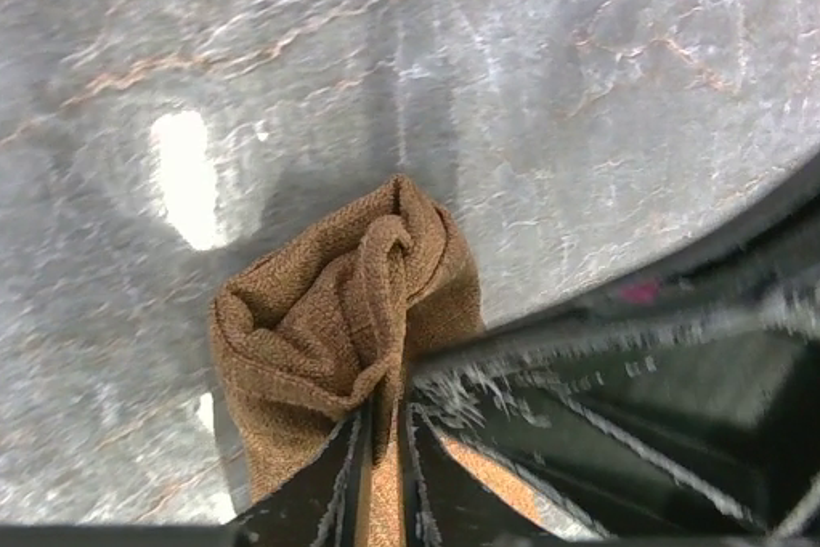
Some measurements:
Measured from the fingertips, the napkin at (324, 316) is one inch away.
